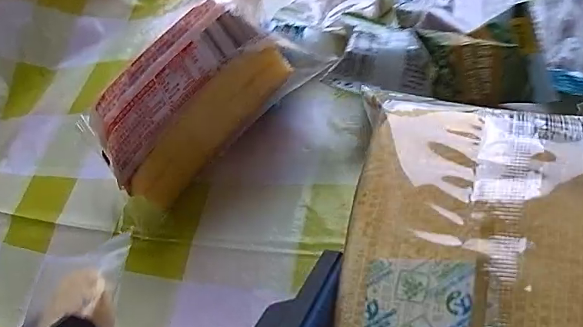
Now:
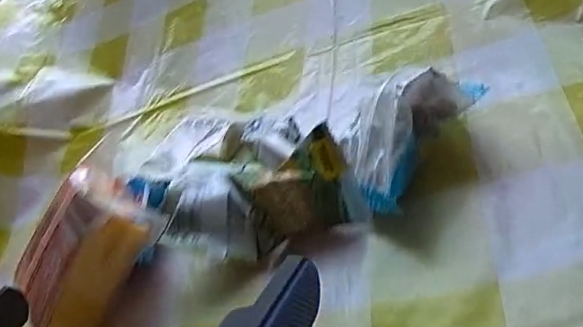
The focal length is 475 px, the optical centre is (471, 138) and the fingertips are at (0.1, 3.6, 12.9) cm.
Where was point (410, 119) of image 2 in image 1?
out of view
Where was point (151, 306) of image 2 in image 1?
[269, 160]
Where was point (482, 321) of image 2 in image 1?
out of view
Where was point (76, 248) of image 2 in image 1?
[213, 73]
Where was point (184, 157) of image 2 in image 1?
[332, 11]
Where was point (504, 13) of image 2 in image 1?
out of view
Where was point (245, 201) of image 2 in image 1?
[433, 57]
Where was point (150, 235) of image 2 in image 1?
[292, 78]
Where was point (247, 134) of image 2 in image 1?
[402, 4]
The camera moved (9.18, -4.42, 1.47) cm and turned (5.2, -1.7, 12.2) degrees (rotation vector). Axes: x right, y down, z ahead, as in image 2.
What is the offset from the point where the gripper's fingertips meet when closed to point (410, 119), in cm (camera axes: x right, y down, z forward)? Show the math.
Same point in image 1: out of view, so can't triangulate
Estimated depth ~ 21.6 cm
Right of the camera = (x - centre x) * depth / focal length = (410 - 471) * 21.6 / 475 = -2.8 cm
Down from the camera = (y - centre y) * depth / focal length = (119 - 138) * 21.6 / 475 = -0.9 cm
Offset = (right, down, depth) - fingertips = (-2.8, -0.9, 21.6) - (0.1, 3.6, 12.9) = (-2.9, -4.5, 8.7) cm
Between the fingers? no
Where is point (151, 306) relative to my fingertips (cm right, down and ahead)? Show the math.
Same point in image 1: (269, 160)
Lens distortion: too large to triangulate
Estimated depth ~ 20.9 cm
Right of the camera ~ -17.9 cm
Down from the camera ~ 9.5 cm
Offset = (right, down, depth) - fingertips = (-17.9, 9.5, 20.9) - (0.1, 3.6, 12.9) = (-18.0, 5.9, 8.0) cm
Between the fingers? no
